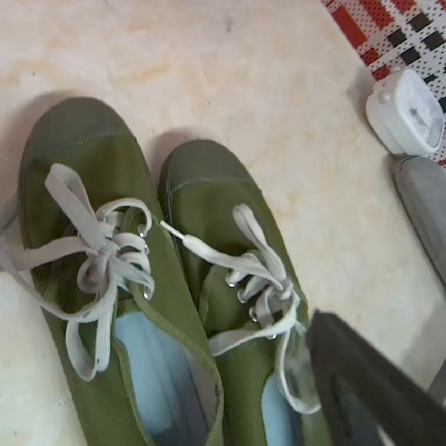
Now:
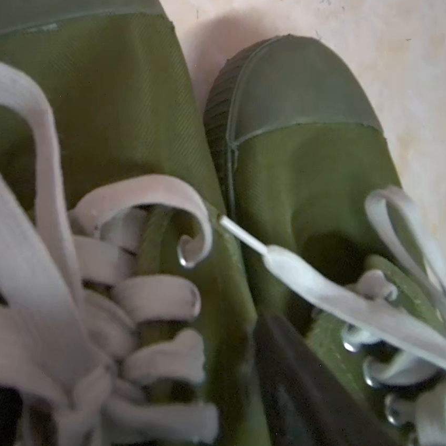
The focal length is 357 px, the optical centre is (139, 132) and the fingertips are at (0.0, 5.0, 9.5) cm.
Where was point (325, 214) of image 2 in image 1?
[225, 231]
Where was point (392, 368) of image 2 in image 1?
[247, 289]
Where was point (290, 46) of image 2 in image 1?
[196, 144]
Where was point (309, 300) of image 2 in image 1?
[206, 260]
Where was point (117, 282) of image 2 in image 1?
[113, 236]
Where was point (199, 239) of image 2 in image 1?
[146, 223]
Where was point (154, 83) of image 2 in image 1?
[125, 163]
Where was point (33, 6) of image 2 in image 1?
[73, 135]
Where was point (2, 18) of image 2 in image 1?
[60, 141]
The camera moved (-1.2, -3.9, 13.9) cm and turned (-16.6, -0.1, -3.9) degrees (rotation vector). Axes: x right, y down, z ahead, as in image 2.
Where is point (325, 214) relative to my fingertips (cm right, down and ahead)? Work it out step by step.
Match in image 1: (225, 231)
Lens distortion: small
Without the rotation = (225, 231) rotated by (16.6, 0.1, 3.9) degrees = (219, 131)
Parallax in x = 219 - 325 = -106 px
Pixels from centre = 219 - 139 = 80 px
Depth = (focal length * move right - pixels from centre * move ahead) / parallax = (357 * (-1.2) - 80 * 13.9) / (-106) = (-428.4 - 1112) / (-106) = -1540.4 / (-106) = 14.5 cm
Right of the camera ≈ 7.6 cm
Down from the camera ≈ 3.1 cm
From the fingertips = (right, down, depth) - fingertips = (7.6, 3.1, 14.5) - (0.0, 5.0, 9.5) = (7.6, -1.9, 5.0) cm
Would closing now pinch that exact spot? no
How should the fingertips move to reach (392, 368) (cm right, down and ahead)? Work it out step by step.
Match in image 1: (247, 289)
Lens distortion: small
Without the rotation = (247, 289) rotated by (16.6, 0.1, 3.9) degrees = (232, 183)
Parallax in y = 183 - 368 = -185 px
Pixels from centre = 183 - 132 = 51 px
Depth = (focal length * move down - pixels from centre * move ahead) / parallax = (357 * (-3.9) - 51 * 13.9) / (-185) = (-1392.3 - 708.9) / (-185) = -2101.2 / (-185) = 11.4 cm
Right of the camera ≈ 8.1 cm
Down from the camera ≈ 7.1 cm
From the fingertips = (right, down, depth) - fingertips = (8.1, 7.1, 11.4) - (0.0, 5.0, 9.5) = (8.1, 2.1, 1.9) cm
Would closing now pinch that exact spot? no
